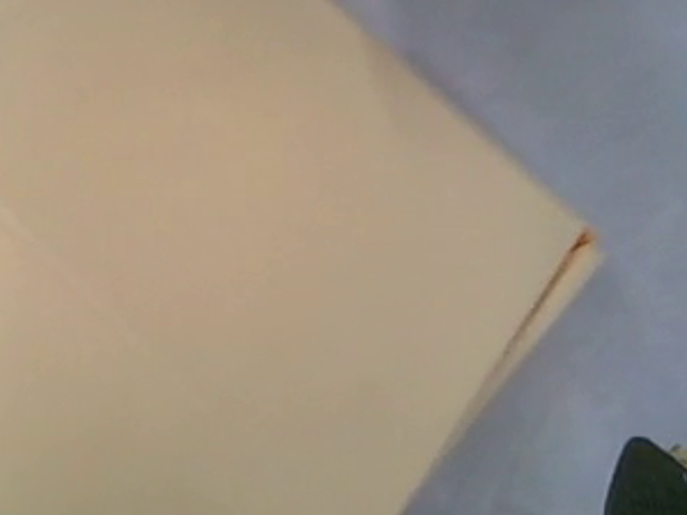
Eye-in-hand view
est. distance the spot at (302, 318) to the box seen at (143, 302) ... 33 millimeters
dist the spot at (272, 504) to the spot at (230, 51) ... 98 millimeters
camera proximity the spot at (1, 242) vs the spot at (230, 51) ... the spot at (1, 242)
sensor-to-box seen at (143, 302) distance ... 170 millimeters
